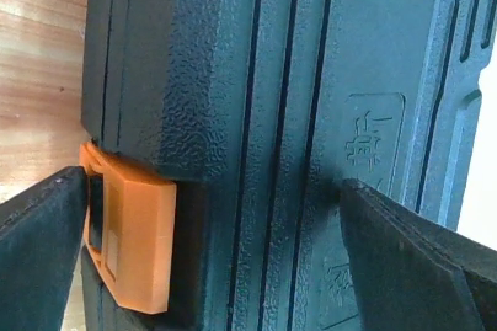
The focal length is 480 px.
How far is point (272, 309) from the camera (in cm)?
13.9
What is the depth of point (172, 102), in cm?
11.2
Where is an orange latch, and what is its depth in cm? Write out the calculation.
Pixel: (131, 257)
Opposite edges: (127, 163), (127, 308)
Apparent size = 308 − 163 = 145 px
Actual size ≈ 3.8 cm
Distance = focal length × actual size / apparent size = 480 × 3.8 / 145 = 12.6 cm
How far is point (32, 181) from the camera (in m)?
0.159
